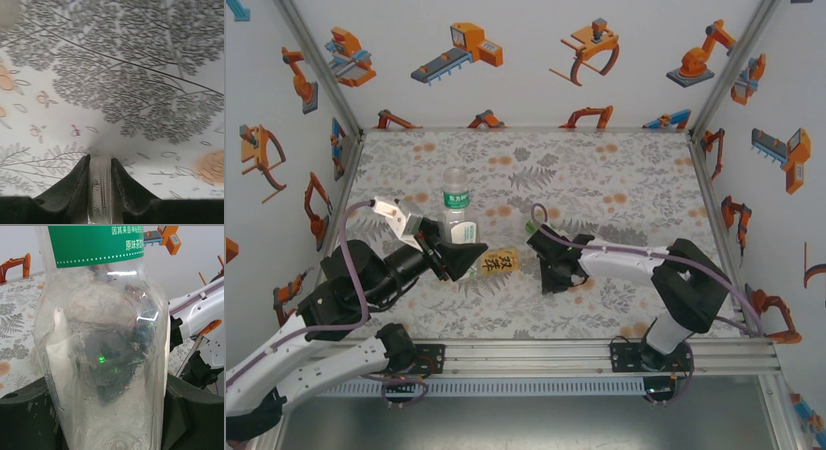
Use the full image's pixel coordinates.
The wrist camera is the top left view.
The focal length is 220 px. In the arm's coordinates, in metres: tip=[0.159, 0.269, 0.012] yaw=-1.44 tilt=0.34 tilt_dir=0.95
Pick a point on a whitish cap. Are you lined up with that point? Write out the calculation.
Whitish cap: at (100, 187)
Going straight down, the gripper lands at: (100, 160)
Gap right in the image ≈ 0.006 m
Gap up in the image ≈ 0.003 m
Image right, in the arm's axes = (cos(yaw), sin(yaw)) = (cos(-1.44), sin(-1.44)) = (0.130, -0.991)
Image up, in the arm's axes = (-sin(yaw), cos(yaw)) = (0.991, 0.130)
Move = gap right × image right + gap up × image up = 0.006 × (0.130, -0.991) + 0.003 × (0.991, 0.130) = (0.004, -0.006) m
Goal = tip + move = (0.159, 0.269) + (0.004, -0.006) = (0.163, 0.263) m
Length of the move = √(0.004² + (-0.006)²) = 0.007 m
Lined up (within 0.02 m)? 0.007 < 0.02, so yes
